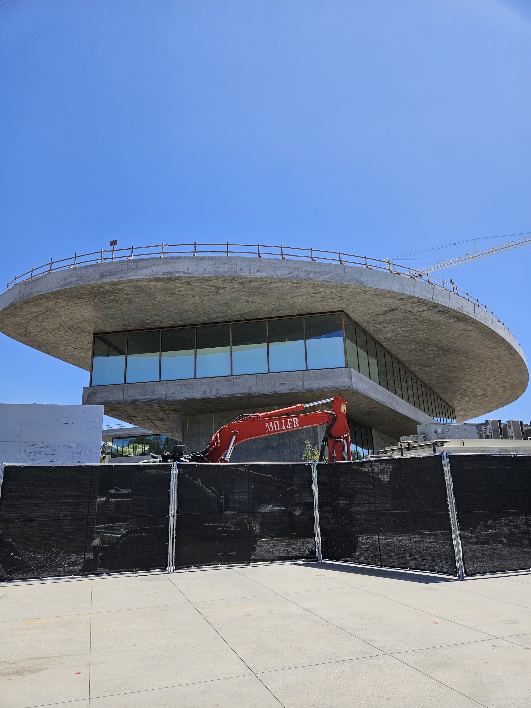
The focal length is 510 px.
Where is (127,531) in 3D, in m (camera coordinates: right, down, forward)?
(-2.80, 3.62, 10.36)

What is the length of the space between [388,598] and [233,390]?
17.7 m

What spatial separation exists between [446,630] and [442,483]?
3825mm

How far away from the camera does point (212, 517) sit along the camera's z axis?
427 inches

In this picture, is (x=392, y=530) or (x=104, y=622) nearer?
(x=104, y=622)

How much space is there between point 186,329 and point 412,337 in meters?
12.6

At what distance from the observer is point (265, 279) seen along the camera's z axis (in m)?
21.8

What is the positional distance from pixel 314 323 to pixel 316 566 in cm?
1595

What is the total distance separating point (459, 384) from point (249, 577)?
113ft

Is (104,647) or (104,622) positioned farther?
(104,622)

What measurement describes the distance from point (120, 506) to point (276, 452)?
1654 centimetres

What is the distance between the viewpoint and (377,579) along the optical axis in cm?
951

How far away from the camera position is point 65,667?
514 cm

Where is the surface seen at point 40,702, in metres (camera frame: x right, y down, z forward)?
(-1.92, 2.97, 4.34)

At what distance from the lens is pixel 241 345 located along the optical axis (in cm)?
2620

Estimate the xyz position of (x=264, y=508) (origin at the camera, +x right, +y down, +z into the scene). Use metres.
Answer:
(-0.02, 3.45, 11.34)

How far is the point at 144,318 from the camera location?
26.0 meters

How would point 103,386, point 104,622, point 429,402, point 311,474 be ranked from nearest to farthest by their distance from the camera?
point 104,622 < point 311,474 < point 103,386 < point 429,402

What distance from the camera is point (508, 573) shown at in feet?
32.0

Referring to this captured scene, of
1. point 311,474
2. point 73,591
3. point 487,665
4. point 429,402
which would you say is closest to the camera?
point 487,665

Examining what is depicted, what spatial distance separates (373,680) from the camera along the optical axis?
182 inches

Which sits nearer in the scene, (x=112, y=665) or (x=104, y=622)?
(x=112, y=665)

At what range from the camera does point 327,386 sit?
79.5 feet
